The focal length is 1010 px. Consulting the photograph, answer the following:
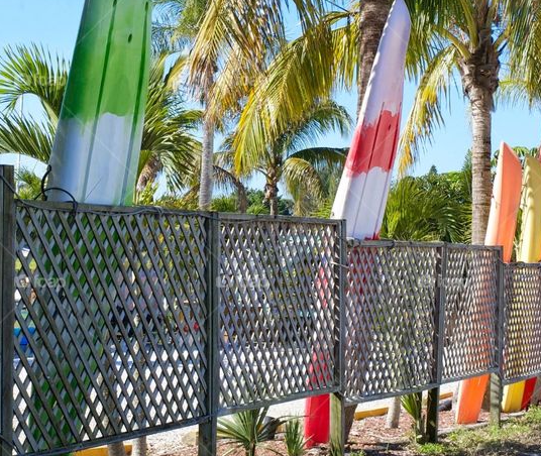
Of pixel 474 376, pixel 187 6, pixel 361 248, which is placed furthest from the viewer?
pixel 187 6

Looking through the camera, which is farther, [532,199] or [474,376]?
[532,199]

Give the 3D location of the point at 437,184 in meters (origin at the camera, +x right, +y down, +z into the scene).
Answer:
(5.40, -1.43, 32.92)

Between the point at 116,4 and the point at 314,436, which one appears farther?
the point at 314,436

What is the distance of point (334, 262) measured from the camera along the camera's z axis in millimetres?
8358

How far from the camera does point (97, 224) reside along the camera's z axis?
5.97 metres

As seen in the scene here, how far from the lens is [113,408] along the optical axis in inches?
241

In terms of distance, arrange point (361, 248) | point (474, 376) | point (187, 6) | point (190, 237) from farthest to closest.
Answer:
point (187, 6) > point (474, 376) > point (361, 248) > point (190, 237)

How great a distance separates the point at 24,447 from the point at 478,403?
7566 mm

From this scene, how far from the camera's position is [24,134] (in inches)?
451

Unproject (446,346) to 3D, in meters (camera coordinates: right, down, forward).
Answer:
(1.74, 1.17, 10.13)

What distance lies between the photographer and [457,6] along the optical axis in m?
13.1

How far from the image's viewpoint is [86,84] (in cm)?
702

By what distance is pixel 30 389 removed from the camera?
18.7ft

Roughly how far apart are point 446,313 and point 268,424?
2.17m

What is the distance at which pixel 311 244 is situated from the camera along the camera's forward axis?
26.5 ft

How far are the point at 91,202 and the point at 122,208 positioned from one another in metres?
0.82

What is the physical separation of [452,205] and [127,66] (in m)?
25.7

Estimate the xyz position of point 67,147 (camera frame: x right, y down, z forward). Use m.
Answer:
(-1.41, -0.55, 6.91)

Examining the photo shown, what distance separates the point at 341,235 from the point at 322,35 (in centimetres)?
554

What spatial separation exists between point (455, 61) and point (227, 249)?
1013 centimetres

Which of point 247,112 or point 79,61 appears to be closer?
point 79,61

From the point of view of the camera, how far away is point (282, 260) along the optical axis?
7.71 metres
